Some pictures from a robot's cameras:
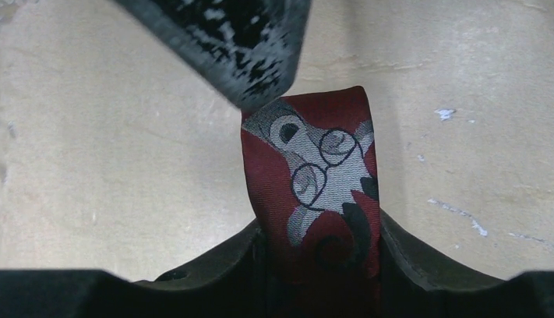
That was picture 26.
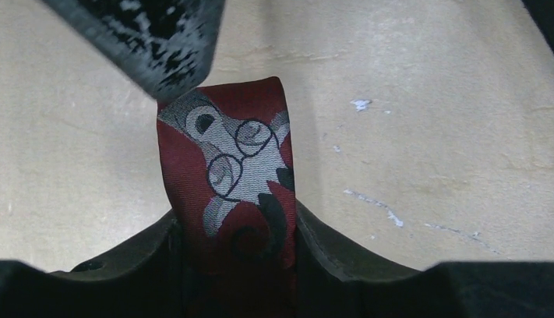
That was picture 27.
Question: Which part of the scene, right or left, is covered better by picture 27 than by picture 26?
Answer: right

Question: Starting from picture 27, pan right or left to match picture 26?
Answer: left

